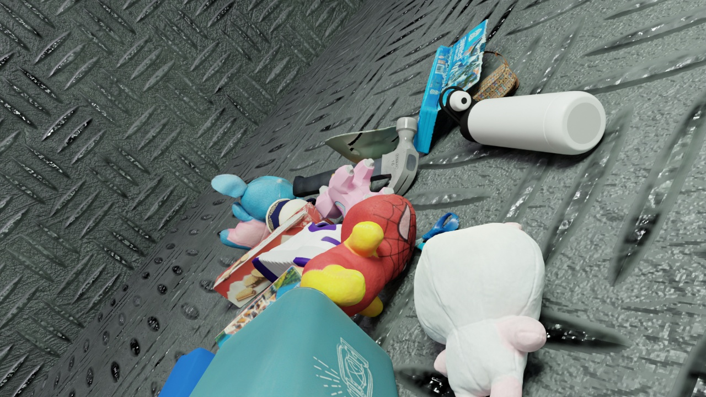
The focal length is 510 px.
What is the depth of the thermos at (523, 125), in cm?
63.8
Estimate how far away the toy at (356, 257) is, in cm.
61.5
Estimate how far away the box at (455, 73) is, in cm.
89.8
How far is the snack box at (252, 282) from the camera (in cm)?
97.5
